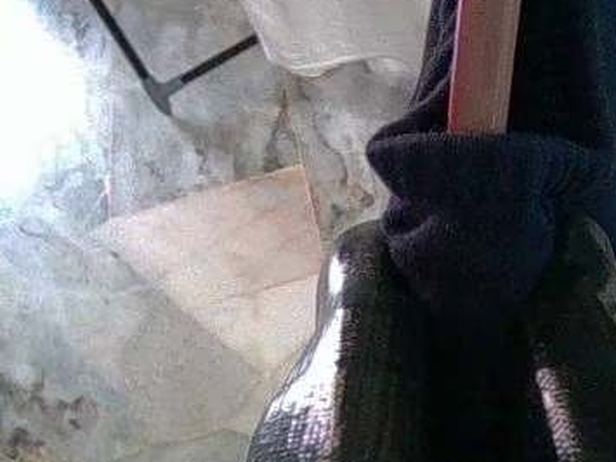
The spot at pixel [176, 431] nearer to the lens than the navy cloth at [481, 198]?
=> No.
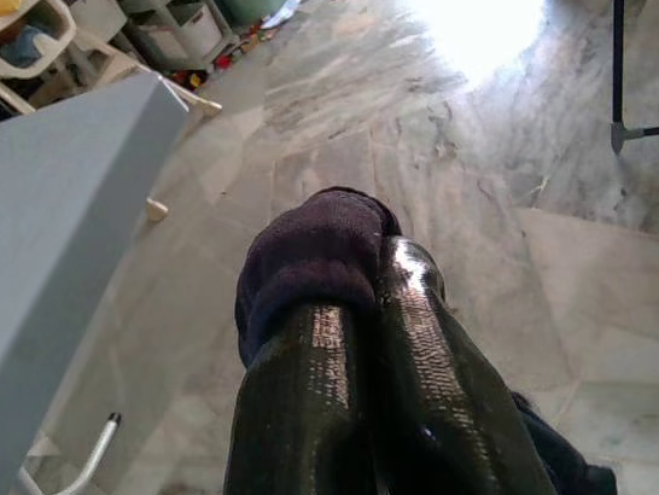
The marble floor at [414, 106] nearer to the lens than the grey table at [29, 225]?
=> No.
